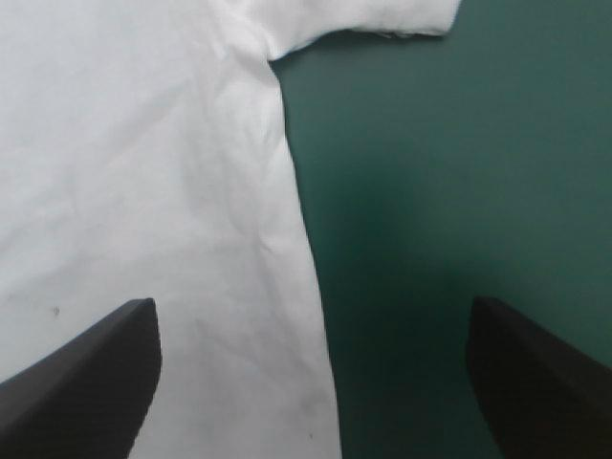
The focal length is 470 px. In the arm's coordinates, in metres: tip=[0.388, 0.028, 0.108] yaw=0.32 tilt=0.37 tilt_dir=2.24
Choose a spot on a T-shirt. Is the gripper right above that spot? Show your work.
T-shirt: pixel (147, 181)
Spot straight below the gripper: (320, 307)
Error right in the image ≈ -0.058 m
Error up in the image ≈ 0.038 m
Image right, in the arm's axes = (cos(yaw), sin(yaw)) = (cos(0.32), sin(0.32)) = (0.949, 0.315)
Image up, in the arm's axes = (-sin(yaw), cos(yaw)) = (-0.315, 0.949)
Move = error right × image right + error up × image up = -0.058 × (0.949, 0.315) + 0.038 × (-0.315, 0.949) = (-0.067, 0.018) m
Goal = tip + move = (0.388, 0.028) + (-0.067, 0.018) = (0.321, 0.046) m
Distance to move = √((-0.067)² + 0.018²) = 0.069 m
Lined up (within 0.02 m)? 0.069 ≥ 0.02, so no
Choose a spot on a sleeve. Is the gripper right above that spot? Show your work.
Sleeve: pixel (290, 24)
Spot straight below the gripper: (320, 307)
Error right in the image ≈ -0.012 m
Error up in the image ≈ 0.089 m
Image right, in the arm's axes = (cos(yaw), sin(yaw)) = (cos(0.32), sin(0.32)) = (0.949, 0.315)
Image up, in the arm's axes = (-sin(yaw), cos(yaw)) = (-0.315, 0.949)
Move = error right × image right + error up × image up = -0.012 × (0.949, 0.315) + 0.089 × (-0.315, 0.949) = (-0.039, 0.081) m
Goal = tip + move = (0.388, 0.028) + (-0.039, 0.081) = (0.349, 0.109) m
Distance to move = √((-0.039)² + 0.081²) = 0.090 m
Lined up (within 0.02 m)? 0.090 ≥ 0.02, so no
